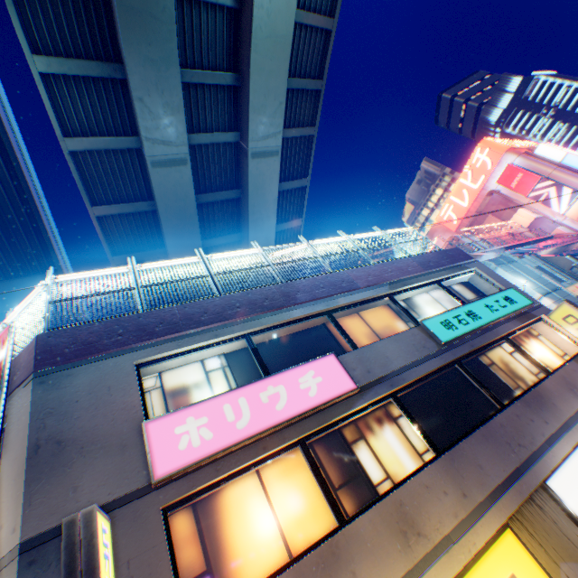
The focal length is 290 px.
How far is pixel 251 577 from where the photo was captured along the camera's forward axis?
477 cm

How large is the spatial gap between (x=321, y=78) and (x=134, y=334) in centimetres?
1835

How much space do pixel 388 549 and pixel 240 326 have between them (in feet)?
17.8

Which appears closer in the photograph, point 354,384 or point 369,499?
point 369,499

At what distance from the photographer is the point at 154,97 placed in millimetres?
12977

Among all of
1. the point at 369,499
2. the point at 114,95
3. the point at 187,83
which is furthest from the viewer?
the point at 187,83

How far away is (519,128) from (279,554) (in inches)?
4304

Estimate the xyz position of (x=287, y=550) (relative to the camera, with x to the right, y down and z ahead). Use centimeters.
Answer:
(-2, 462, 511)

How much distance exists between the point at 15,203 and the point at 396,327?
20140 mm

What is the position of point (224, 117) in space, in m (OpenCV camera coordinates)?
(-3.65, -9.67, 16.33)

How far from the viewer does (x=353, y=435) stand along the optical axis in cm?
685

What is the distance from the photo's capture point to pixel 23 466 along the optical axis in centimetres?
487

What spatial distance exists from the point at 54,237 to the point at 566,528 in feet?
82.4

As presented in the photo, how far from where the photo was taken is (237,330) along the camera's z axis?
776 cm

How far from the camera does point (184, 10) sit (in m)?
12.7

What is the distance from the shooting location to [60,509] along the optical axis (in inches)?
177

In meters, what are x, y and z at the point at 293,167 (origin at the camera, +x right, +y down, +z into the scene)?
(0.29, -8.70, 20.70)

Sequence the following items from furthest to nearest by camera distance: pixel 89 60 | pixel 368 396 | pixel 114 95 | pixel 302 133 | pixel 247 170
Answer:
1. pixel 302 133
2. pixel 247 170
3. pixel 114 95
4. pixel 89 60
5. pixel 368 396

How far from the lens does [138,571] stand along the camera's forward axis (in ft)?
13.7

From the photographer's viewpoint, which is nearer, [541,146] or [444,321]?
[444,321]

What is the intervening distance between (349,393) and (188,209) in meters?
14.6

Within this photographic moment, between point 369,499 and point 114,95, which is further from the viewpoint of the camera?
point 114,95

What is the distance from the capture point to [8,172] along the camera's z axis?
47.8ft
